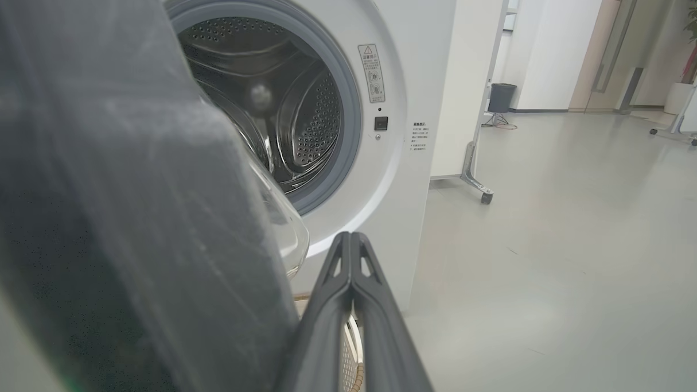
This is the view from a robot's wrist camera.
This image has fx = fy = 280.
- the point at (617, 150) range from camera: 2.03 m
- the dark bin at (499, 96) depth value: 3.09 m
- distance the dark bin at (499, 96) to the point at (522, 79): 0.27 m
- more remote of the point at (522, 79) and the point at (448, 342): The point at (522, 79)
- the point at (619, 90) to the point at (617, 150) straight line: 1.59 m
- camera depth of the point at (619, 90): 2.99 m
